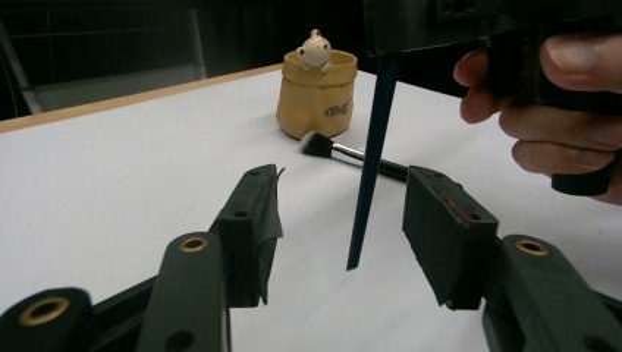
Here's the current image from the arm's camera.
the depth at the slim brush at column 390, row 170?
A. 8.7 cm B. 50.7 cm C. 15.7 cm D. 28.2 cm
D

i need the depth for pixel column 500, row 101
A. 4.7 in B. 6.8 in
B

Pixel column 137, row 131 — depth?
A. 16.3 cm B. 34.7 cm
B

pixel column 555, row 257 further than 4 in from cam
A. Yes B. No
B

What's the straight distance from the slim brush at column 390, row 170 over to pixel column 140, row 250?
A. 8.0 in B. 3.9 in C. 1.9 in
A

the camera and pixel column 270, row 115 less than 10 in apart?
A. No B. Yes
A

